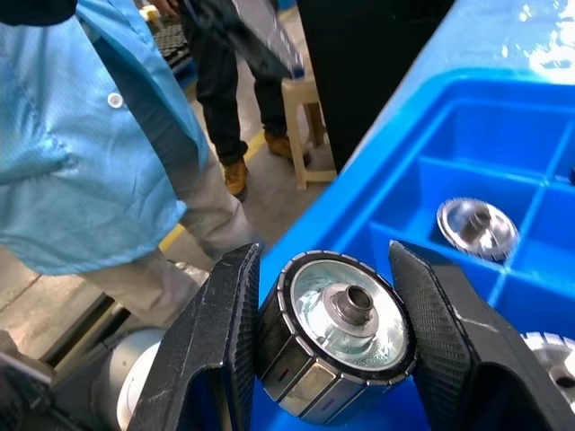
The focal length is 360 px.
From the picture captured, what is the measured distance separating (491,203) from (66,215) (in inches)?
19.19

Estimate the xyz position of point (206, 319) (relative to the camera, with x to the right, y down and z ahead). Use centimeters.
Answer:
(-1.5, 1.9, 6.7)

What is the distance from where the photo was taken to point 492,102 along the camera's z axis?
0.597 feet

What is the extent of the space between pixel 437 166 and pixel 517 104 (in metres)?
0.051

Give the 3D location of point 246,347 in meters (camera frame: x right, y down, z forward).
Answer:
(-0.007, 0.026, 0.071)

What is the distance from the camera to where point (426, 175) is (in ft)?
0.599

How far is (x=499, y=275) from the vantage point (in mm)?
132

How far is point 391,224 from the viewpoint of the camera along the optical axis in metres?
0.171

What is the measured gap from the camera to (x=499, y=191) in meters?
0.164

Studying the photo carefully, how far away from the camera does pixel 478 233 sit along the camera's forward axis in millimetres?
153

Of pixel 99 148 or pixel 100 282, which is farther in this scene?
pixel 100 282

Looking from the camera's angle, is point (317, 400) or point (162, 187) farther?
point (162, 187)

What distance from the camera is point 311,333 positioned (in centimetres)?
7.2

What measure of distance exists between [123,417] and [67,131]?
32.5 cm

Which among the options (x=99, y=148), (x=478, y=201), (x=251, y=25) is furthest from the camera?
(x=99, y=148)

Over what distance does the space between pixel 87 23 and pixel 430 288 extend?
0.515 m

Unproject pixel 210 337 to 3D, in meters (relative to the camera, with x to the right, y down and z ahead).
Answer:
(-0.013, 0.021, 0.063)

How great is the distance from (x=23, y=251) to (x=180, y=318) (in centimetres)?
52.9

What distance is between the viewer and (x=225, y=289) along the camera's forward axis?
0.242 feet

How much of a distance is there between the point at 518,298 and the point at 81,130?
465mm

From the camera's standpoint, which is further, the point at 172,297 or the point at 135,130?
the point at 172,297

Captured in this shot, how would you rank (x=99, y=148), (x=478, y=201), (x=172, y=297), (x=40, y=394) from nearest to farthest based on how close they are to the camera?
(x=478, y=201) → (x=40, y=394) → (x=99, y=148) → (x=172, y=297)

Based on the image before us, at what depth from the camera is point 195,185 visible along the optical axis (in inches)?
28.60
